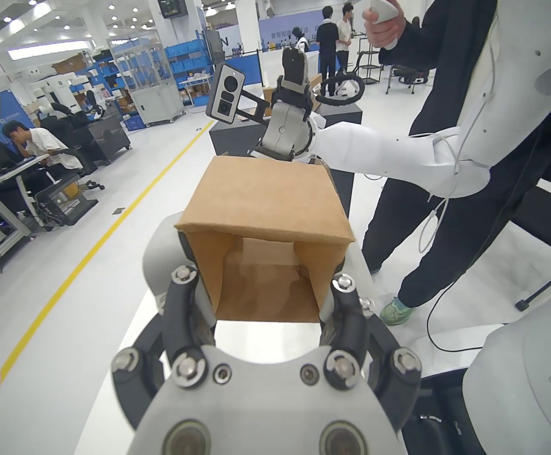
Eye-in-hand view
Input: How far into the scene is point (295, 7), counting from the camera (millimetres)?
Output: 5395
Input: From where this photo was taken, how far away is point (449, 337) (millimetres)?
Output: 691
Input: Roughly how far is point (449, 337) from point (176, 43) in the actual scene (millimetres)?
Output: 6787
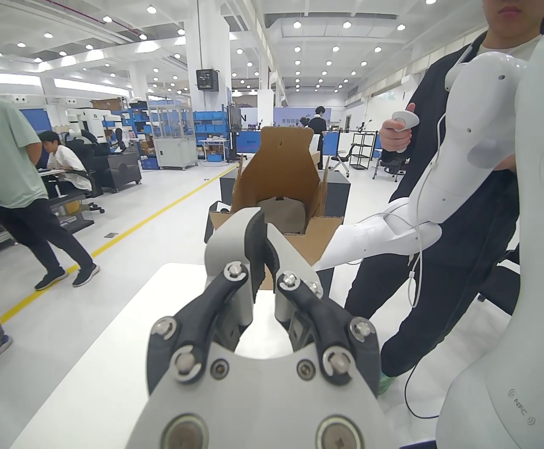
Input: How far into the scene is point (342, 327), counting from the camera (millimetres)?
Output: 72
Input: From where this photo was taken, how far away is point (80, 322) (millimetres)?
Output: 1261
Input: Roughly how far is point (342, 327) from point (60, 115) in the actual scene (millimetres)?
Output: 7760
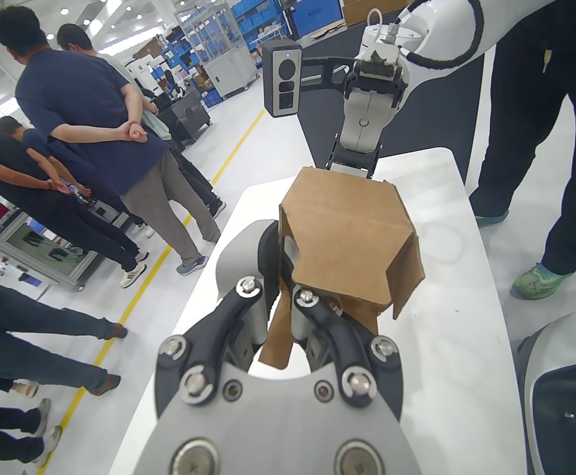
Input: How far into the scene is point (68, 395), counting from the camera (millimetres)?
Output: 1388
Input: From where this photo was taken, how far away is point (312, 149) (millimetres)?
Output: 1143
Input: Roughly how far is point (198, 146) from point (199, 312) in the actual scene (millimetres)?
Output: 3860
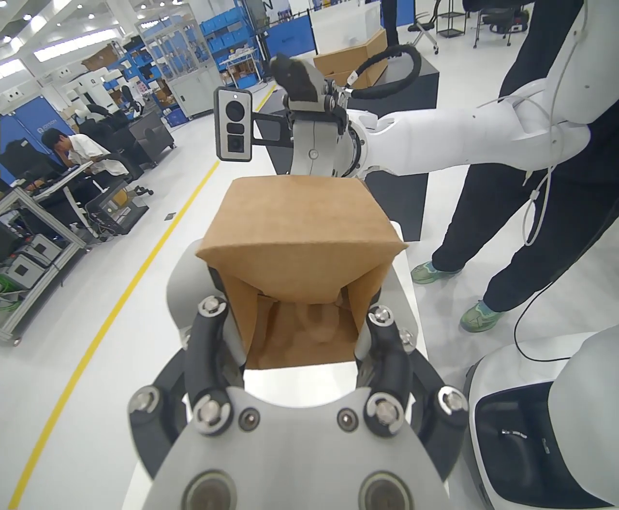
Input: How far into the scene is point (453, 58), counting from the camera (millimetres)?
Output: 3251
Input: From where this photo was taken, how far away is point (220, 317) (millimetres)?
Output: 87
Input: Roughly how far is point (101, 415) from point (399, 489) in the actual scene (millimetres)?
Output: 1893
